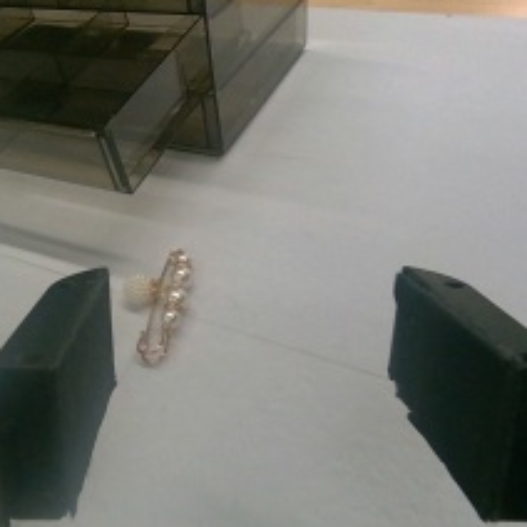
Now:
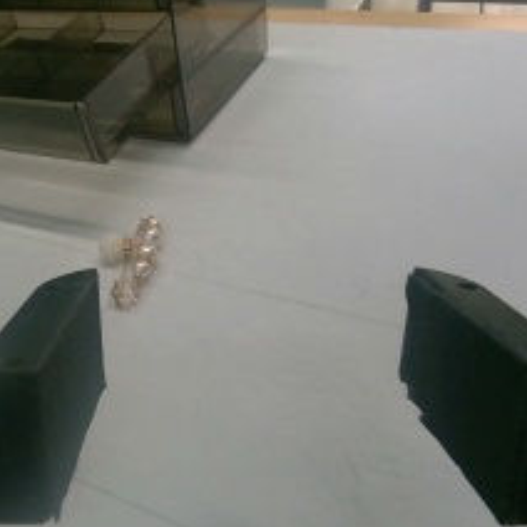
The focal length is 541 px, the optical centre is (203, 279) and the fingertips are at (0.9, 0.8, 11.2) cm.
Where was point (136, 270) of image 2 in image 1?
[164, 320]
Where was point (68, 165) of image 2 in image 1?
[90, 190]
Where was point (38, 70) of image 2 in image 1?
[57, 75]
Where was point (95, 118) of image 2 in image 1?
[118, 143]
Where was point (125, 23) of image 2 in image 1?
[154, 20]
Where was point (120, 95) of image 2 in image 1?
[147, 110]
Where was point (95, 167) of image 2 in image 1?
[120, 194]
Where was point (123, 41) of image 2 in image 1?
[153, 29]
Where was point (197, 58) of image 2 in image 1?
[232, 62]
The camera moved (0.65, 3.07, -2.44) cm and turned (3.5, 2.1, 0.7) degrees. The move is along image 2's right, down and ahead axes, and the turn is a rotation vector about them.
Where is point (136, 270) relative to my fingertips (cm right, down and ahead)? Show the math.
Match in image 1: (164, 320)
Lens distortion: small
Corrected for the turn = (164, 320) rotated by (-3.5, -2.1, -0.7) degrees = (144, 354)
Disparity in y = 354 − 270 = 84 px
Pixels from centre = 354 − 279 = 75 px
Depth = (focal length × move down − pixels from centre × move ahead) ÷ disparity = (541 × 3.07 − 75 × (-2.44)) ÷ 84 = (1660.87 − (-183)) ÷ 84 = 1843.87 ÷ 84 = 22.0 cm
Right of the camera = (x − centre x) × depth ÷ focal length = (136 − 203) × 22.0 ÷ 541 = -2.7 cm
Down from the camera = (y − centre y) × depth ÷ focal length = (270 − 279) × 22.0 ÷ 541 = -0.4 cm
From the fingertips = (right, down, depth) − fingertips = (-2.7, -0.4, 22.0) − (0.9, 0.8, 11.2) = (-3.6, -1.2, 10.8) cm
Between the fingers? no
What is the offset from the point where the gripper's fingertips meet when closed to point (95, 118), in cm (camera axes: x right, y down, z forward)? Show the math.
Match in image 1: (118, 143)
Lens distortion: small
Corrected for the turn = (118, 143) rotated by (-3.5, -2.1, -0.7) degrees = (97, 178)
Disparity in y = 178 − 118 = 60 px
Pixels from centre = 178 − 279 = -101 px
Depth = (focal length × move down − pixels from centre × move ahead) ÷ disparity = (541 × 3.07 − (-101) × (-2.44)) ÷ 60 = (1660.87 − 246.44) ÷ 60 = 1414.43 ÷ 60 = 23.6 cm
Right of the camera = (x − centre x) × depth ÷ focal length = (95 − 203) × 23.6 ÷ 541 = -4.7 cm
Down from the camera = (y − centre y) × depth ÷ focal length = (118 − 279) × 23.6 ÷ 541 = -7.0 cm
From the fingertips = (right, down, depth) − fingertips = (-4.7, -7.0, 23.6) − (0.9, 0.8, 11.2) = (-5.6, -7.8, 12.4) cm
Between the fingers? no
